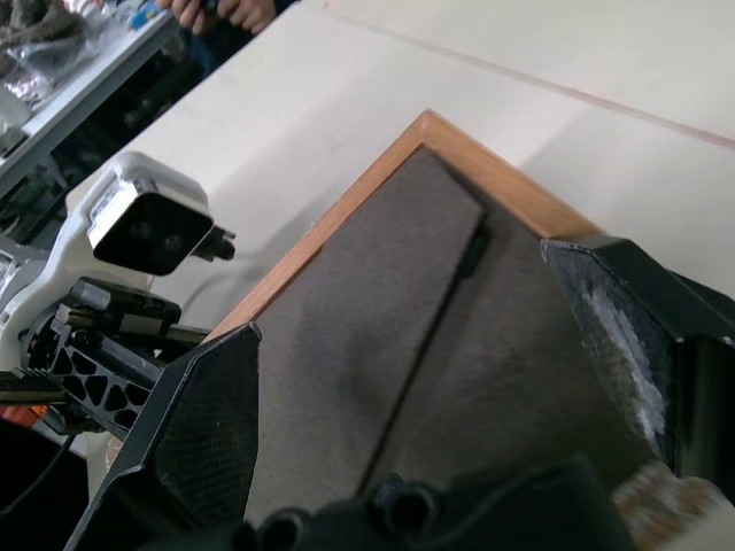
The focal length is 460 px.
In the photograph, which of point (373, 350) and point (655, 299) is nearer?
point (655, 299)

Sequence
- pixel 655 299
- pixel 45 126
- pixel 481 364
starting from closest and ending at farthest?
pixel 655 299 → pixel 481 364 → pixel 45 126

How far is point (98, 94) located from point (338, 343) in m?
0.985

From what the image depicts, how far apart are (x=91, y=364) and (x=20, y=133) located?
97.2 centimetres

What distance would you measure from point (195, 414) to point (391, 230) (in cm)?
8.6

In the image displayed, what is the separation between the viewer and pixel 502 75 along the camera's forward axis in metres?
0.310

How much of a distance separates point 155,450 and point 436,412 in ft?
0.236

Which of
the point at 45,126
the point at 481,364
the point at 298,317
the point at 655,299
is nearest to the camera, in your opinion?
the point at 655,299

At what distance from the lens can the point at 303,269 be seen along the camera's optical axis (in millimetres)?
151

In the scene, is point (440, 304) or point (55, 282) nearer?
point (440, 304)

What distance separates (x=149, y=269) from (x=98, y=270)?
0.062ft

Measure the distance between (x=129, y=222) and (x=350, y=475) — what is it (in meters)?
0.124

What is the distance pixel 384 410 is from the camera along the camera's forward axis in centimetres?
12.0

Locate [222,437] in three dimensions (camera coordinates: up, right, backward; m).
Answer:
(-0.028, -0.024, -0.078)

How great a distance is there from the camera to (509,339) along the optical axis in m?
0.109

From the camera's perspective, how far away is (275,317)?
152 millimetres

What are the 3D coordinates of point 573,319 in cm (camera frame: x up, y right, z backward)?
(-1.0, 4.7, -10.0)

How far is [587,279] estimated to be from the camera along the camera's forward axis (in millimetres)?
81

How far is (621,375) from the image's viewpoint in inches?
2.93

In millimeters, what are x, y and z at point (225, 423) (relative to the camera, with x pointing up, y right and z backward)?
(-26, -24, -80)

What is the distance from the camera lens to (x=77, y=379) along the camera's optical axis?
16.3 centimetres

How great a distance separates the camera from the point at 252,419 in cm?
8.9
